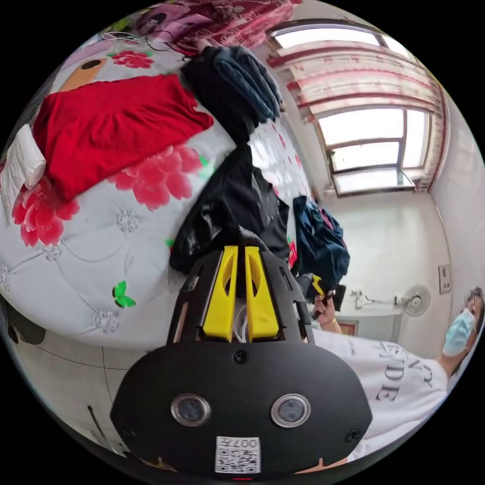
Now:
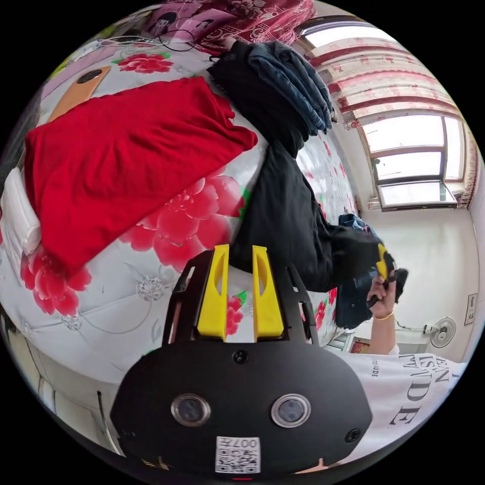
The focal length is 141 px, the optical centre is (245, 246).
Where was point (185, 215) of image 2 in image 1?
[157, 169]
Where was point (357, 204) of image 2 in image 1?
[314, 193]
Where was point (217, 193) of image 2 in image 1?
[181, 158]
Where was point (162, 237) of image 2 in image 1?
[140, 182]
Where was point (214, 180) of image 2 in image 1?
[180, 149]
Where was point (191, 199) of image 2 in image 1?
[162, 159]
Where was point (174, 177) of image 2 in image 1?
[152, 141]
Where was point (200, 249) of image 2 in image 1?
[168, 195]
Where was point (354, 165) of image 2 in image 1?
[310, 156]
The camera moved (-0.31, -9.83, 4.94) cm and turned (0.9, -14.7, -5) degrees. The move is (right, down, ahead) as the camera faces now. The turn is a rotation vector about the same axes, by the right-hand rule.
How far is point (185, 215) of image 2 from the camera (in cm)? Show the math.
In image 1: (157, 169)
Lens distortion: too large to triangulate
Depth ≈ 18.1 cm
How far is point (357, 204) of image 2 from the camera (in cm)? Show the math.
In image 1: (314, 193)
Lens distortion: too large to triangulate
Depth ≈ 188.2 cm
